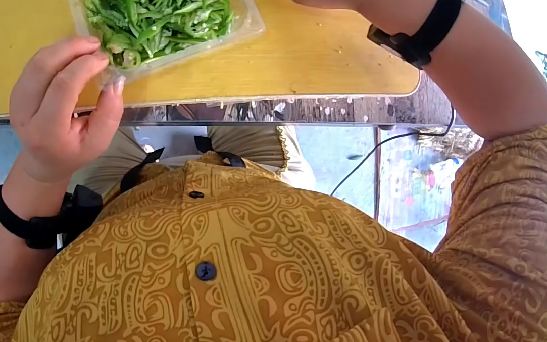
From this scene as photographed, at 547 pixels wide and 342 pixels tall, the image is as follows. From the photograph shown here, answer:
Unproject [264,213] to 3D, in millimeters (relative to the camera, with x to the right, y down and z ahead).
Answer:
(-6, 30, 212)

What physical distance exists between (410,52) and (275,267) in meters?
0.197

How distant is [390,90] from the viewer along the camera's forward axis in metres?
0.324

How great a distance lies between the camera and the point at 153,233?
7.73 inches

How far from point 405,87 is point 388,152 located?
1.000 meters

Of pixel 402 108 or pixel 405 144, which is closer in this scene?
pixel 402 108

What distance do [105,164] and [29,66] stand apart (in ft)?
1.165

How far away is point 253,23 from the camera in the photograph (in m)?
0.219

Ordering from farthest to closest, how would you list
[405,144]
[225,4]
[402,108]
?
[405,144]
[402,108]
[225,4]

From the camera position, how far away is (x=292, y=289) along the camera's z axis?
177 millimetres

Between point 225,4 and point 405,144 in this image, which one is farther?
point 405,144

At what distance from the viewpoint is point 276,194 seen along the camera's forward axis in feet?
0.750

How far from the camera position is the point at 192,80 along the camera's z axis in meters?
0.249

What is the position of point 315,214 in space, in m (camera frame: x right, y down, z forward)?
(0.030, 0.030, 0.212)

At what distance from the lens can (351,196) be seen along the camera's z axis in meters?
1.206

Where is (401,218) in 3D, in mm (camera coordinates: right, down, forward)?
(616, 236, 1377)

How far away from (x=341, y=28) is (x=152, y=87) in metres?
0.203

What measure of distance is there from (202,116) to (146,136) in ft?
2.444

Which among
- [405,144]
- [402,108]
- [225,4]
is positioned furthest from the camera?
[405,144]

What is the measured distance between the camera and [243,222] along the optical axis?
208 millimetres

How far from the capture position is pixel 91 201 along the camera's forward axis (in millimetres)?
266

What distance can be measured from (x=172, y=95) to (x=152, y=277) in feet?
0.486
